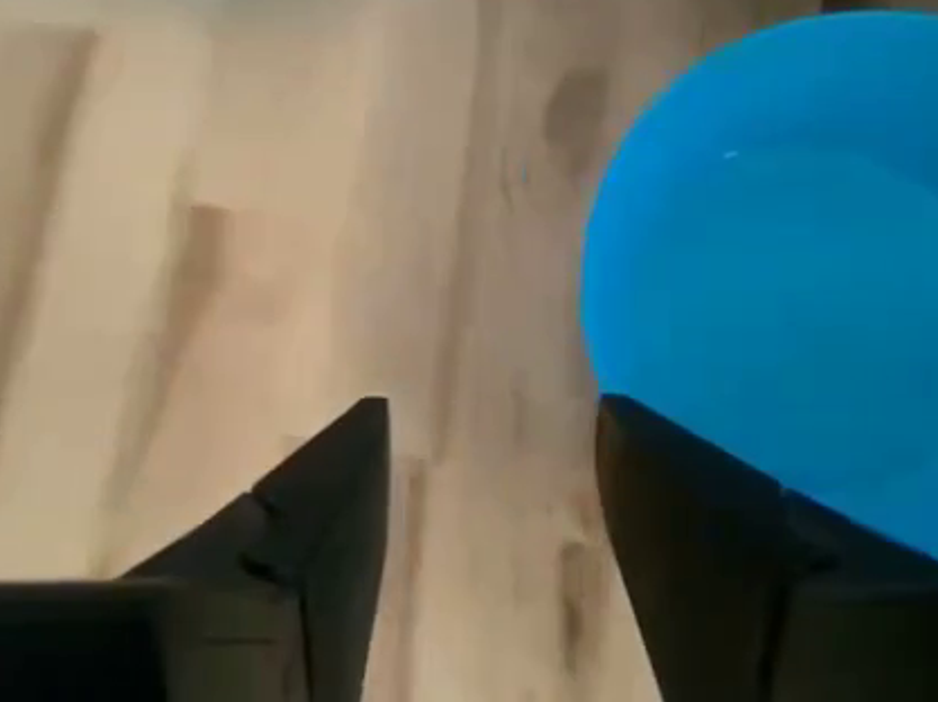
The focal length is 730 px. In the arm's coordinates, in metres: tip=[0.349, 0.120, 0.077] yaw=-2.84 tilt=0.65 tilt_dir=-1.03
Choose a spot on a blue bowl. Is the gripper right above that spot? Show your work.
Blue bowl: pixel (860, 275)
Going straight down, the gripper lands at: (532, 461)
Gap right in the image: about 0.084 m
Gap up in the image: about 0.044 m
Image right, in the arm's axes = (cos(yaw), sin(yaw)) = (cos(-2.84), sin(-2.84)) = (-0.955, -0.297)
Image up, in the arm's axes = (-sin(yaw), cos(yaw)) = (0.297, -0.955)
Move = gap right * image right + gap up * image up = 0.084 * (-0.955, -0.297) + 0.044 * (0.297, -0.955) = (-0.067, -0.067) m
Goal = tip + move = (0.349, 0.120) + (-0.067, -0.067) = (0.282, 0.053) m
Length of the move = sqrt((-0.067)^2 + (-0.067)^2) = 0.095 m
Lined up (within 0.02 m)? 0.095 >= 0.02, so no
